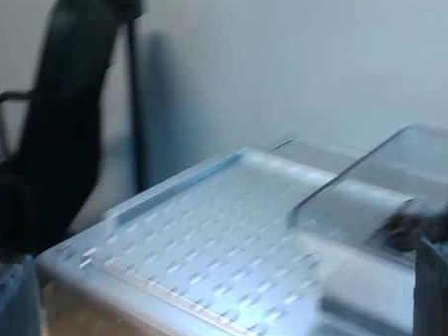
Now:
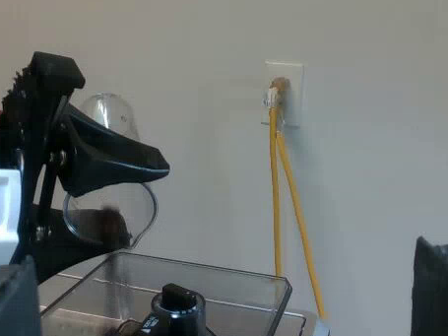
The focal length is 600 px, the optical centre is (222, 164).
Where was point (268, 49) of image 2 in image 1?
out of view
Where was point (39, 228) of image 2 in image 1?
moved
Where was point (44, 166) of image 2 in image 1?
moved
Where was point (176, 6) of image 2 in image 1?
out of view
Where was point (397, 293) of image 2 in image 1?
out of view
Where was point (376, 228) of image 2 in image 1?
out of view
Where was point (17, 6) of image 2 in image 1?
out of view
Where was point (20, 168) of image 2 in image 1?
moved
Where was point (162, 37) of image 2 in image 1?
out of view
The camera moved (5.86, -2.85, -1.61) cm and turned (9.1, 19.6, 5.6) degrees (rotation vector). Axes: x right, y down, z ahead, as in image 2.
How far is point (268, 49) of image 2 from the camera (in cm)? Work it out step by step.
Same point in image 1: out of view, so can't triangulate
Depth ≈ 109.8 cm
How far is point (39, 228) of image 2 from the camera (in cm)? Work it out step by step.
Same point in image 1: it moved, so can't triangulate
Depth ≈ 34.4 cm
